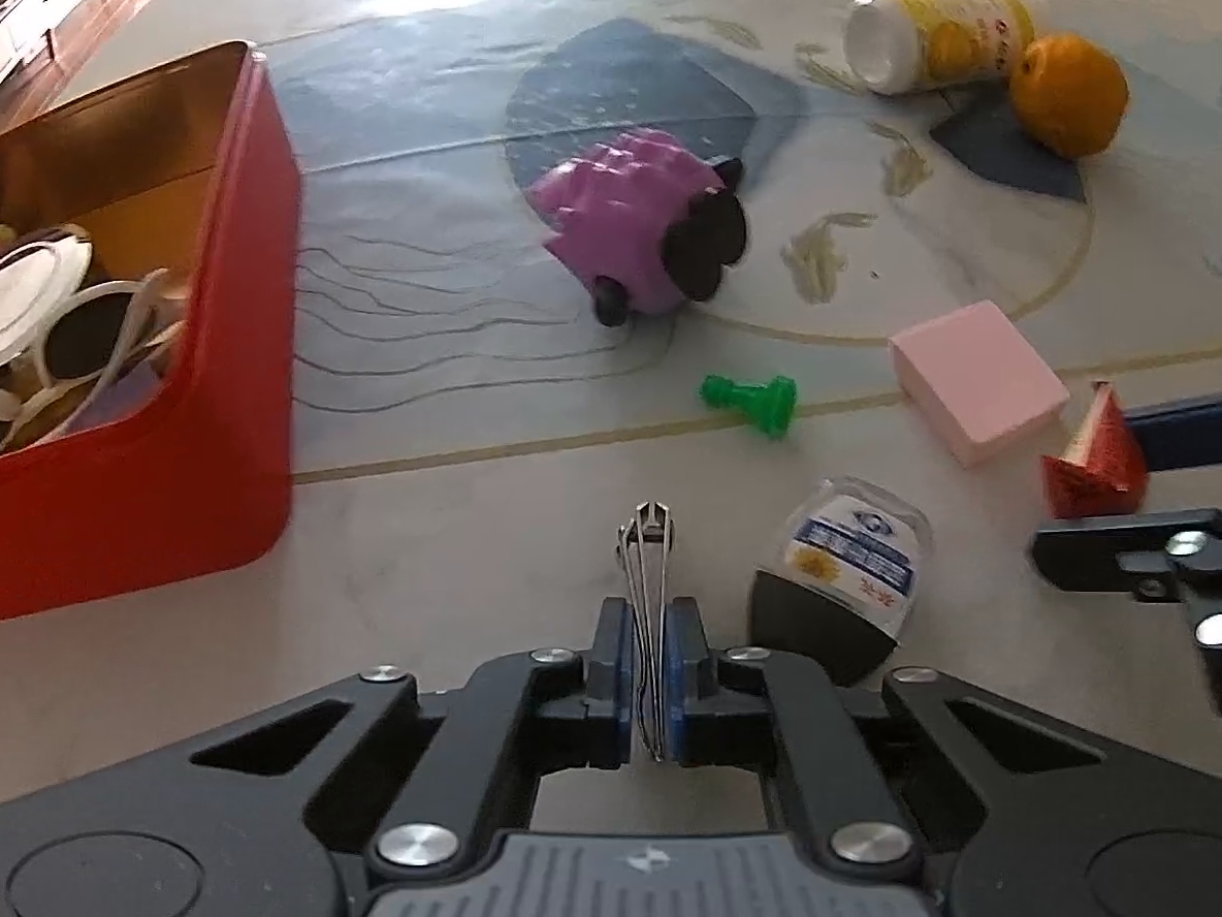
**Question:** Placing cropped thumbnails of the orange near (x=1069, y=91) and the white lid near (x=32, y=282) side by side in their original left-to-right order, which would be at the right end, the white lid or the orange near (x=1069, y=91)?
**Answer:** the orange

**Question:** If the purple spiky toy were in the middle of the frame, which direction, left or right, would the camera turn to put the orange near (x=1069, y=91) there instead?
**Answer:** right

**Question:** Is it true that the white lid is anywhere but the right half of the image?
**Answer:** yes

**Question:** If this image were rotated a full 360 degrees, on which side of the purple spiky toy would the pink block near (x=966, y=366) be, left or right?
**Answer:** right

